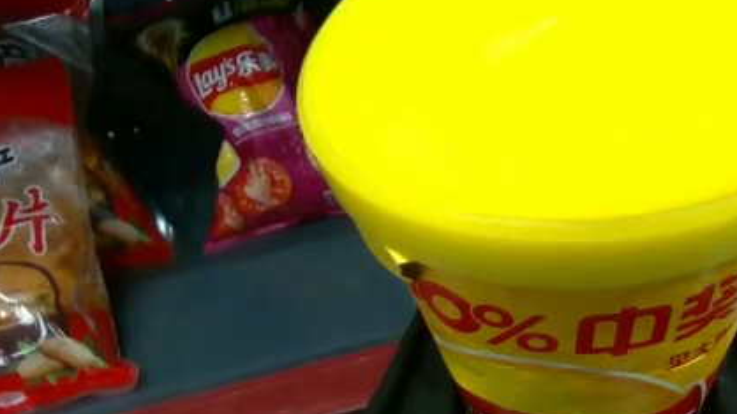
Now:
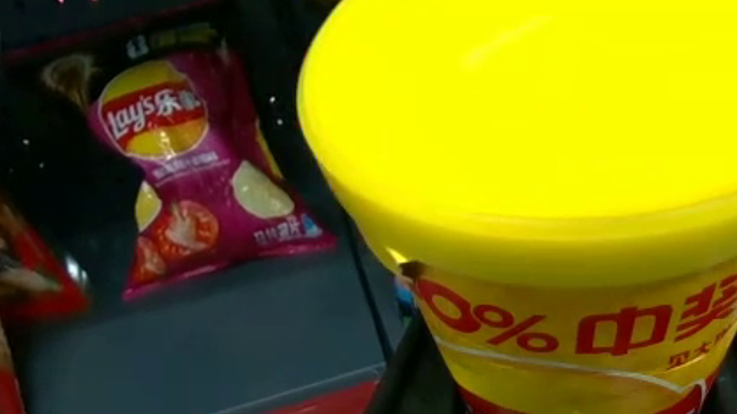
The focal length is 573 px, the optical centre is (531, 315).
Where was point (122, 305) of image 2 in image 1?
[203, 257]
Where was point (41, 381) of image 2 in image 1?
[132, 322]
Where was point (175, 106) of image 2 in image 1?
[254, 67]
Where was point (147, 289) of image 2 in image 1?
[226, 243]
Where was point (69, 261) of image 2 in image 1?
[158, 215]
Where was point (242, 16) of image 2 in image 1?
out of view
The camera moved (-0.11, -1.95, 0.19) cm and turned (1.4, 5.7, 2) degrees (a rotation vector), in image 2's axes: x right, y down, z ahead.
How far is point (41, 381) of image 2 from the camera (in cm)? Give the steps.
In image 1: (132, 322)
Lens distortion: too large to triangulate
Estimated depth ≈ 38.8 cm
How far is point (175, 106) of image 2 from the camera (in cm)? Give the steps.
In image 1: (254, 67)
Lens distortion: small
Without the rotation = (254, 67) rotated by (-1.4, -5.7, -2) degrees = (174, 81)
Shift in y = 81 − 106 = -25 px
Pixels from centre = 81 − 315 = -234 px
Depth = (focal length × move down − pixels from centre × move ahead) ÷ shift = (573 × (-1.95) − (-234) × 0.19) ÷ (-25) = (-1117.35 − (-44.46)) ÷ (-25) = -1072.89 ÷ (-25) = 42.9 cm
